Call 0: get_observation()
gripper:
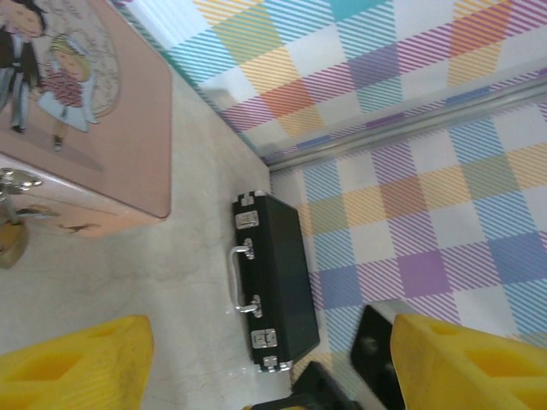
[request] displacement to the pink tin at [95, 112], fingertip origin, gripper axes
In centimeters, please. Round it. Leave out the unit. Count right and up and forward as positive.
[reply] -13, 3, 18
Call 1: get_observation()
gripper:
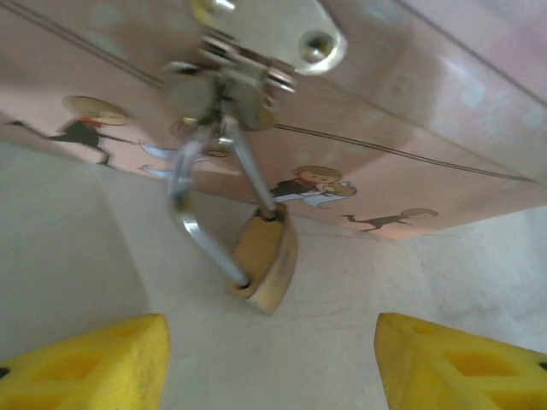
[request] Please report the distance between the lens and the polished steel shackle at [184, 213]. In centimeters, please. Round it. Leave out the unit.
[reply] 6
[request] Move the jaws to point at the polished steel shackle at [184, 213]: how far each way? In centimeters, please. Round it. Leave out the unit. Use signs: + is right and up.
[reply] -2, 5
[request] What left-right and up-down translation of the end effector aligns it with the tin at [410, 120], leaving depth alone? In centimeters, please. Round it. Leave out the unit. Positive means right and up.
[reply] 3, 6
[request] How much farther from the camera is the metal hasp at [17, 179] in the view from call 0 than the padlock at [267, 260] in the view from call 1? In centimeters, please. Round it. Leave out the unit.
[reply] 10
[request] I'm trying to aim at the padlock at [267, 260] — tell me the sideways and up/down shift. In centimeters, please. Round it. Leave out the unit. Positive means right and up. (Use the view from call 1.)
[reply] 0, 2
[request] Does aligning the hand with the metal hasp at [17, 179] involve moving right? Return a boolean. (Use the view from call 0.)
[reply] false
